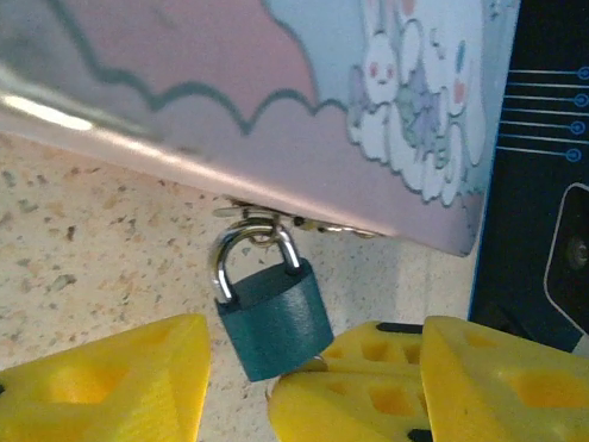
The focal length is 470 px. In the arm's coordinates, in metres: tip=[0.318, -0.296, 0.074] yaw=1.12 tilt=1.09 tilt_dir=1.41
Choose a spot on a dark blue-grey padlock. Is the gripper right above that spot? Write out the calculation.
Dark blue-grey padlock: pixel (273, 312)
Where the gripper would land: (217, 307)
Gap right in the picture ≈ 0.007 m
Gap up in the picture ≈ -0.001 m
Picture right, in the arm's axes = (cos(yaw), sin(yaw)) = (cos(1.12), sin(1.12)) = (0.436, 0.900)
Picture up, in the arm's axes = (-sin(yaw), cos(yaw)) = (-0.900, 0.436)
Move = gap right × picture right + gap up × picture up = 0.007 × (0.436, 0.900) + (-0.001) × (-0.900, 0.436) = (0.004, 0.006) m
Target = tip + move = (0.318, -0.296) + (0.004, 0.006) = (0.322, -0.290) m
Distance to move = √(0.004² + 0.006²) = 0.007 m
Lined up (within 0.02 m)? 0.007 < 0.02, so yes
